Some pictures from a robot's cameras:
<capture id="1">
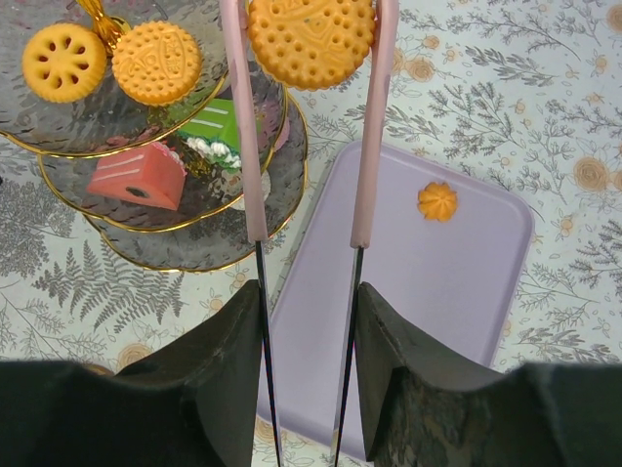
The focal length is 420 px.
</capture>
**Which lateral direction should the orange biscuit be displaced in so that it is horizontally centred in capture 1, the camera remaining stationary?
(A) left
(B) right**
B

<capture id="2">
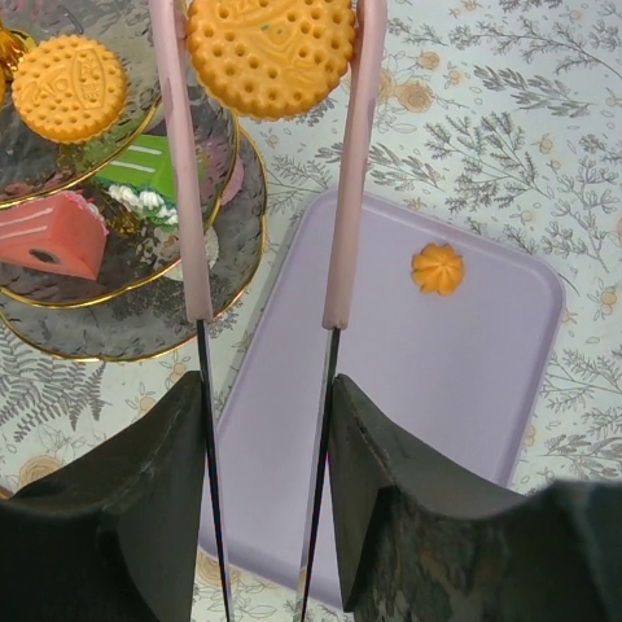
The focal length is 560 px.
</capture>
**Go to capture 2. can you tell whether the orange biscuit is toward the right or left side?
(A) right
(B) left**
B

